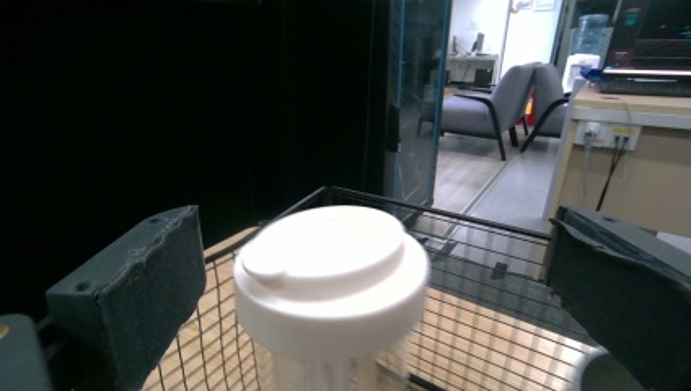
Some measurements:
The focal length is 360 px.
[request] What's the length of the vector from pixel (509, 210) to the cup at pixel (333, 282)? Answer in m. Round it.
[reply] 2.2 meters
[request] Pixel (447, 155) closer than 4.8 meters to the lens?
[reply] Yes
